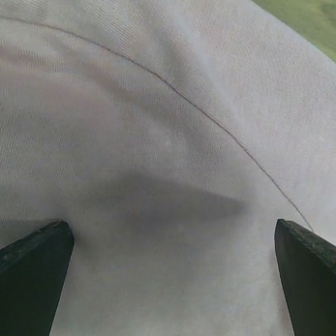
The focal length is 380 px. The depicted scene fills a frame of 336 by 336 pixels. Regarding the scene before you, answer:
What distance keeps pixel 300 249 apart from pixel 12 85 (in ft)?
0.357

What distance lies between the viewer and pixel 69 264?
0.495 ft

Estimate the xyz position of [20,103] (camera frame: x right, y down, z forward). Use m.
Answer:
(-0.051, -0.022, 0.134)

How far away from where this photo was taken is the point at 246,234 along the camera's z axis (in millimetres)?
172

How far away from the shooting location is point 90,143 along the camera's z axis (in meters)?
0.143

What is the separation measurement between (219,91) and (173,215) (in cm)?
5.4

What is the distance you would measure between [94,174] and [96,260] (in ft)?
0.117

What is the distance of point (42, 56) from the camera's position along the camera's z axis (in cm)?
13.3

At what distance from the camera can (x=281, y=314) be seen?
18.5 cm

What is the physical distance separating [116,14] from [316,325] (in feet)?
0.381

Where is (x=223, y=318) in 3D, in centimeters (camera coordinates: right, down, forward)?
(2.7, 7.3, 17.8)

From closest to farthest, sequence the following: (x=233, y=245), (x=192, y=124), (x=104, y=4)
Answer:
1. (x=104, y=4)
2. (x=192, y=124)
3. (x=233, y=245)

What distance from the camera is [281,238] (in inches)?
5.47

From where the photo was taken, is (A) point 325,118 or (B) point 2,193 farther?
(A) point 325,118

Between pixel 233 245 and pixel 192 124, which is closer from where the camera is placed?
pixel 192 124

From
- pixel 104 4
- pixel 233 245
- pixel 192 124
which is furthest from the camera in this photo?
pixel 233 245

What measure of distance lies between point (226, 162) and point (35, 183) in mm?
75

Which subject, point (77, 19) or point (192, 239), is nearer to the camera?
point (77, 19)

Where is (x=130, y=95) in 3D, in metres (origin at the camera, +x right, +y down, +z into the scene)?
(-0.014, -0.027, 0.144)

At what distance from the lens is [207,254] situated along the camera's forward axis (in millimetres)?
169

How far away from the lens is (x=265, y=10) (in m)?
0.155

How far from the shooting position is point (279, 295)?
183mm

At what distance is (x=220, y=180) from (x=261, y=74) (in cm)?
4.7
